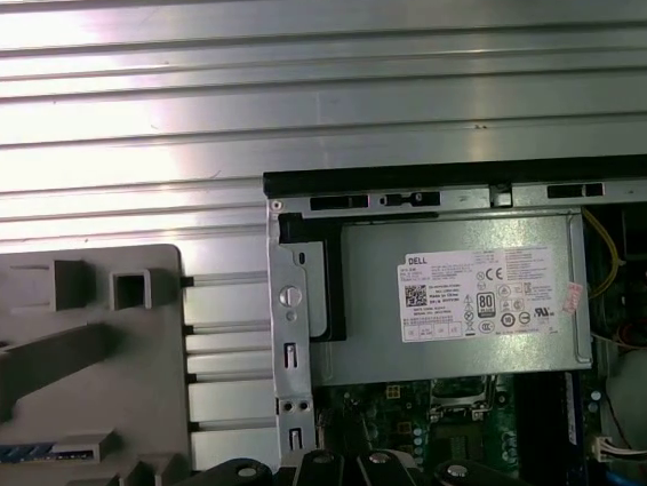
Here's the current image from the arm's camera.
[request] From this vantage point, how far off is the power supply box @ (453,301)?
Options: 32 centimetres | 22 centimetres | 48 centimetres
[reply] 22 centimetres
[request] Depth to the fixture plate @ (122,369), please.
Options: 117 centimetres | 36 centimetres | 65 centimetres
[reply] 36 centimetres
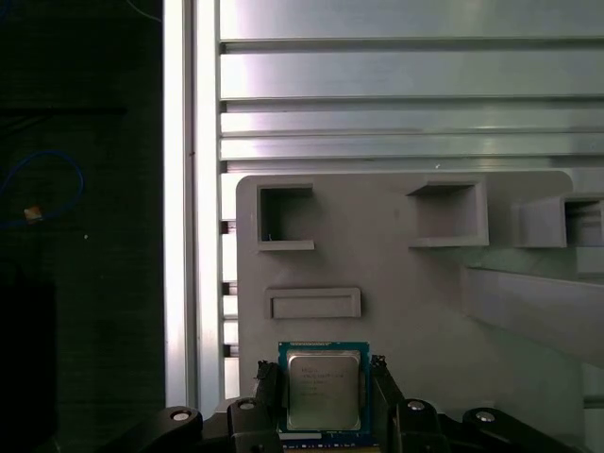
[request] From this vantage point, how far off is the point at (578,146)?
Options: 25 centimetres | 96 centimetres | 49 centimetres | 13 centimetres
[reply] 25 centimetres
[request] Depth to the point at (75,204), please.
Options: 73 centimetres | 162 centimetres | 109 centimetres | 241 centimetres
[reply] 109 centimetres
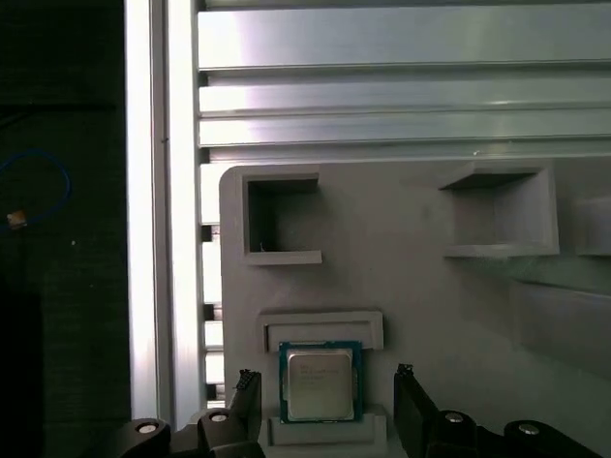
[request] From this vantage point, how far off is the grey fixture plate @ (421,288)?
Options: 11 centimetres | 19 centimetres | 3 centimetres | 6 centimetres
[reply] 19 centimetres
[request] Depth to the point at (323,271), please.
Options: 19 centimetres | 5 centimetres | 10 centimetres
[reply] 19 centimetres
